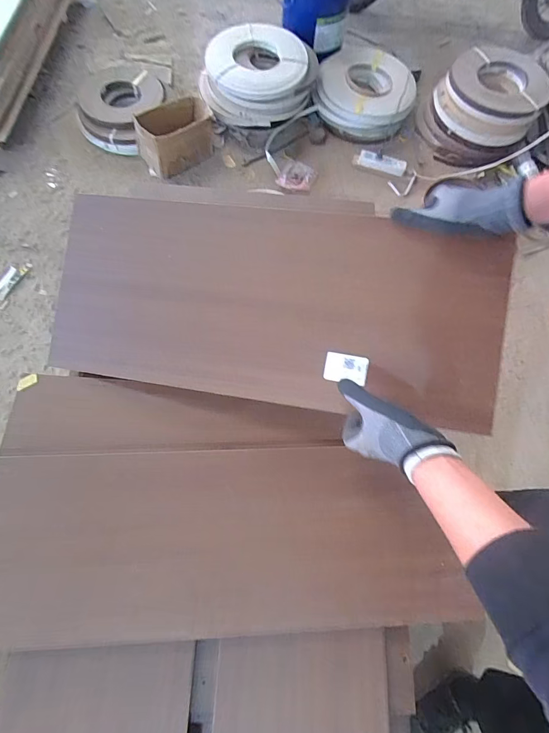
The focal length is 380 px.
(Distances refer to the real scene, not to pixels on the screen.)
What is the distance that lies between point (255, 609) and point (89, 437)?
13.84 inches

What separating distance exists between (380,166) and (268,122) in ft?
1.591

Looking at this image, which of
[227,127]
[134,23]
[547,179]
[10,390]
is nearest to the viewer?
[547,179]

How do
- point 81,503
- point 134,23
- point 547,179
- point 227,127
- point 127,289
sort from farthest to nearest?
point 134,23 > point 227,127 > point 127,289 > point 81,503 > point 547,179

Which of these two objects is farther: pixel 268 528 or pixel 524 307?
pixel 524 307

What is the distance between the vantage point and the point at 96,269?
0.632 m

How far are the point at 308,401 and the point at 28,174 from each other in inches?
61.49

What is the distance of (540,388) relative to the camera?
51.10 inches

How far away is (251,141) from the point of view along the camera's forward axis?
5.124 ft

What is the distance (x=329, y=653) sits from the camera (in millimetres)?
561

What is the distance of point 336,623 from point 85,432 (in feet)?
1.523

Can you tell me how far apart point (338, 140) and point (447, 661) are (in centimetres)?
185.3

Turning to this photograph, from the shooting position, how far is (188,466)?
0.581m

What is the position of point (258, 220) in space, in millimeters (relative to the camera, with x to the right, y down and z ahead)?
(-24, -223, 581)

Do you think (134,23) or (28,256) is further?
(134,23)

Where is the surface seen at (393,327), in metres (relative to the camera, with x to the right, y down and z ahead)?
(0.171, -0.056, 0.550)

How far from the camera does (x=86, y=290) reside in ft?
2.088

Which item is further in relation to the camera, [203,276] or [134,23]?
[134,23]

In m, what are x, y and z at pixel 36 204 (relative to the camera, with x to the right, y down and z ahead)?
(-0.868, -0.589, 1.387)

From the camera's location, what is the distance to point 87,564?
530 millimetres

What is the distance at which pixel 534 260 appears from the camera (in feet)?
4.454

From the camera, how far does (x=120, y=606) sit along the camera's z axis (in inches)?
20.16

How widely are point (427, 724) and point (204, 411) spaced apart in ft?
3.033
